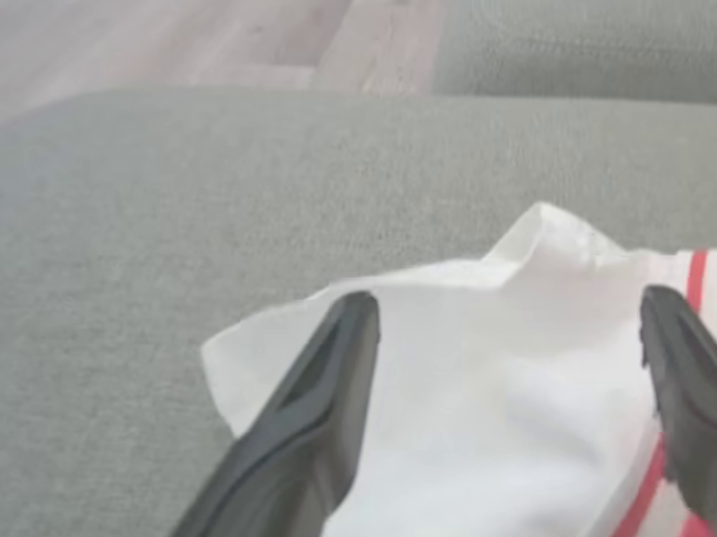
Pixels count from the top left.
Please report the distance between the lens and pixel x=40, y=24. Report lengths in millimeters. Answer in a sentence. Seen from the camera, pixel x=40, y=24 lies at a depth of 1413 millimeters.
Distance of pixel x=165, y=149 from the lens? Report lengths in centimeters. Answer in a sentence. From where the picture was taken, pixel x=165, y=149 is about 32.4 centimeters away.
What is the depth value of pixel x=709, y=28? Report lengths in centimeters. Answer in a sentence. In camera coordinates, pixel x=709, y=28 has a depth of 45.1 centimeters.
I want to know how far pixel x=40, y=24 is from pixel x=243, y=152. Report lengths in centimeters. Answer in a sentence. The straight-line distance between pixel x=40, y=24 and pixel x=243, y=152 is 129.7 centimeters.
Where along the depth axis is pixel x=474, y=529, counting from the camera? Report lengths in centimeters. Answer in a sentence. Along the camera's viewing axis, pixel x=474, y=529 is 12.6 centimeters out.
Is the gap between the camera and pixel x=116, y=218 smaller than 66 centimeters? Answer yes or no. Yes.
